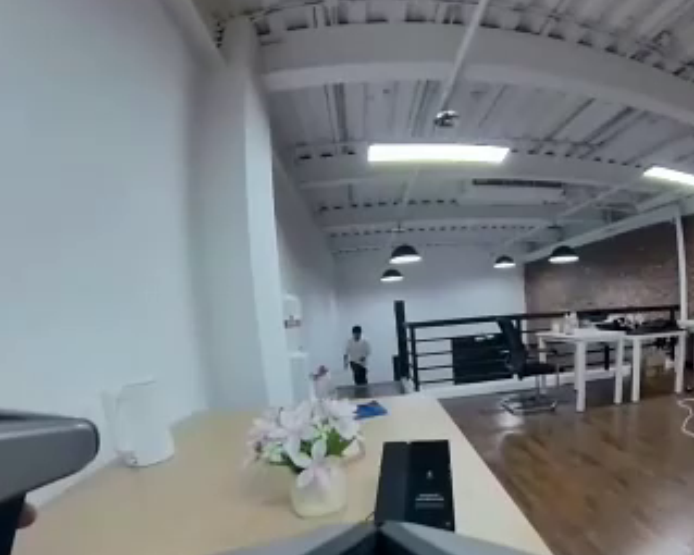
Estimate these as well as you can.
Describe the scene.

A pale wooden table holds a small pot of pink and white flowers, a black box and a white pitcher-like object beside a white wall. Behind it is an open office with a wooden floor, white desks, a black chair and a black railing. A person in a light top and dark trousers is in the background, under a white beamed ceiling with hanging lamps.

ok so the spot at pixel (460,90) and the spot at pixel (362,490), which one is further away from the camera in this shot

the spot at pixel (460,90)

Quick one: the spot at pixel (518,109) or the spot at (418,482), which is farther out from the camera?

the spot at pixel (518,109)

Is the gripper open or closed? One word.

Open

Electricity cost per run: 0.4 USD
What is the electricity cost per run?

The electricity cost per run is 0.4 USD.

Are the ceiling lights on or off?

Switched on

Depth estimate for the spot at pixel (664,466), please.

about 1.26 meters

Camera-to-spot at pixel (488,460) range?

about 1.87 meters

